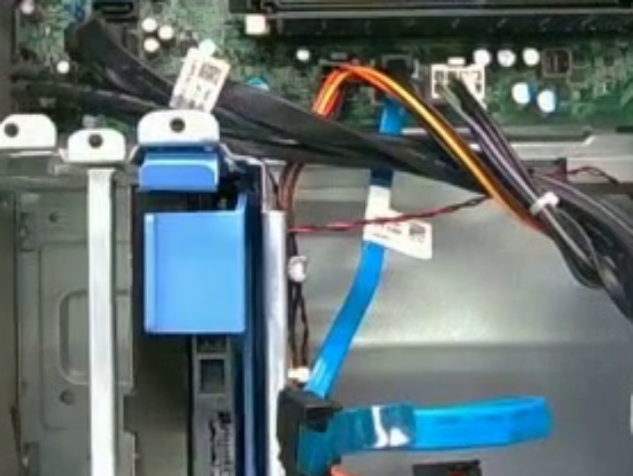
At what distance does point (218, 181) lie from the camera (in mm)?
197

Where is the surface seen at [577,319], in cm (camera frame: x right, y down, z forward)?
(10.1, 3.1, 35.7)

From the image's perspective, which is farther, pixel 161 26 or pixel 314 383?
pixel 161 26

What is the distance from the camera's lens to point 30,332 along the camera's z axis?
34.6cm

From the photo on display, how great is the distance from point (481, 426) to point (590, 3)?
0.192 meters

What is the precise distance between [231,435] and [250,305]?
2.9 cm

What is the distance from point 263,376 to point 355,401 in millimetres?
154

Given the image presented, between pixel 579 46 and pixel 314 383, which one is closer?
pixel 314 383

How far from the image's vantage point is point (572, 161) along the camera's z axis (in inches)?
13.55

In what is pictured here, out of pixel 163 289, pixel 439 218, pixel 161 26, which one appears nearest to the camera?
pixel 163 289

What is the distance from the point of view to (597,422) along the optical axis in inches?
14.06

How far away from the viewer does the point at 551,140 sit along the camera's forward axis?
34.6cm

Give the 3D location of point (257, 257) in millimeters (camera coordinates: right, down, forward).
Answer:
(-14, 4, 207)

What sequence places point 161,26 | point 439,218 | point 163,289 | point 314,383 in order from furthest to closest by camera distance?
point 439,218 > point 161,26 > point 314,383 > point 163,289

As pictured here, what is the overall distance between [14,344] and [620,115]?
0.243m

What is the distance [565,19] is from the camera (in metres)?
0.315

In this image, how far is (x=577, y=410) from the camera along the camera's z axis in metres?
0.357

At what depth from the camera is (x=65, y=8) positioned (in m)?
0.330

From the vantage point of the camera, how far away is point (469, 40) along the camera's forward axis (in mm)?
329

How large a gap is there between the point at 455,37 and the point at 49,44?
0.149m

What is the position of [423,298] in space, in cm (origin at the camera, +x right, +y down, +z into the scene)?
(4.1, 2.3, 35.6)

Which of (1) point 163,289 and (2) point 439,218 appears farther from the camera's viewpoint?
(2) point 439,218

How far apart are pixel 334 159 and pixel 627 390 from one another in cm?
16.0
